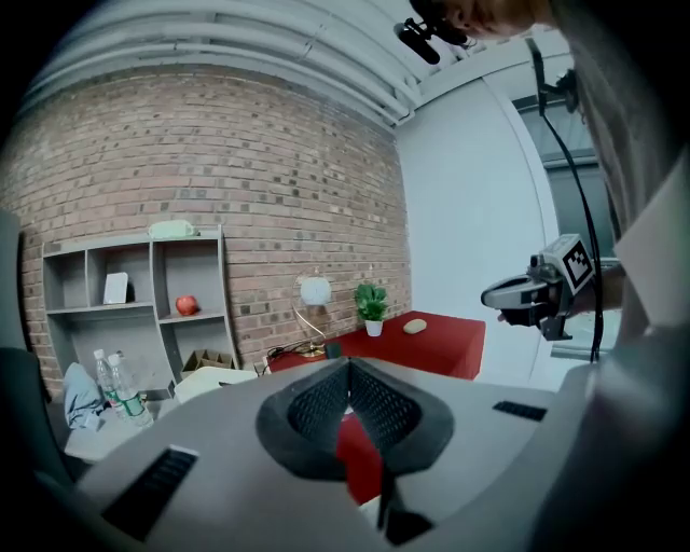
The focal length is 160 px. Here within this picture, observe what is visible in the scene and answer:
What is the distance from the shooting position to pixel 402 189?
1408 millimetres

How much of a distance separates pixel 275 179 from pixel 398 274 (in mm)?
1124

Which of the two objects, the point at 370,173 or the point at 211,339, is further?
the point at 370,173

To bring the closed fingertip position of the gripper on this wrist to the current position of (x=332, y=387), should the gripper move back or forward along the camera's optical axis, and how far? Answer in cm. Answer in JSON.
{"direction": "back", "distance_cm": 2.4}

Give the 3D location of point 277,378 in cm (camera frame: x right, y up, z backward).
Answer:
(-3.8, -5.8, -8.0)

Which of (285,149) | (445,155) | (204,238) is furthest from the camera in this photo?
(445,155)

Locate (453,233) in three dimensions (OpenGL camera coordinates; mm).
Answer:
(863, 350, -1127)

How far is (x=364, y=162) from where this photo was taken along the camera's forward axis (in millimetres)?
1114

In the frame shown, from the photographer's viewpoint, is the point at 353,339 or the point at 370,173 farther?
the point at 370,173

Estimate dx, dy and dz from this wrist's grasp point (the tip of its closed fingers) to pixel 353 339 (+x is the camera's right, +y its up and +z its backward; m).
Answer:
(0.040, -0.298, -0.779)

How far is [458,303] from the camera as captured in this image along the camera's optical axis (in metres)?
1.115

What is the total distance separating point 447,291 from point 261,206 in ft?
4.630

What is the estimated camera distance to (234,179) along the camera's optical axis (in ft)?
2.017

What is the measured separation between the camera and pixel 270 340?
73.0 centimetres

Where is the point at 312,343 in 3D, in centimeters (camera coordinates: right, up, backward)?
(-15.7, -32.1, -74.8)

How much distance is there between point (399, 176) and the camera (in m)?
1.389

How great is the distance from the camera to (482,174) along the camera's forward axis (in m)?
0.875

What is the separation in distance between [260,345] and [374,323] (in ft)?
1.991

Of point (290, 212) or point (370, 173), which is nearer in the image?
point (290, 212)

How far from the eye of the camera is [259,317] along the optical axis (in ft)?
2.307

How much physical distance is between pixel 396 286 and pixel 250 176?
124.6 centimetres

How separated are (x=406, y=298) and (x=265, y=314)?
3.847 feet

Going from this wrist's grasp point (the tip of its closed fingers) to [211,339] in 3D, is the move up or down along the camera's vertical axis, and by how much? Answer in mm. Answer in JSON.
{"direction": "down", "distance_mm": 214}

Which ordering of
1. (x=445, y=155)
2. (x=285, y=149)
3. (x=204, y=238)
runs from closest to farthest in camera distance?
1. (x=204, y=238)
2. (x=285, y=149)
3. (x=445, y=155)

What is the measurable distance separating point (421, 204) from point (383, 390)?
5.203 ft

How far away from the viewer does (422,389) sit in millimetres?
62

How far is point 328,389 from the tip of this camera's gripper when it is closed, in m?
0.035
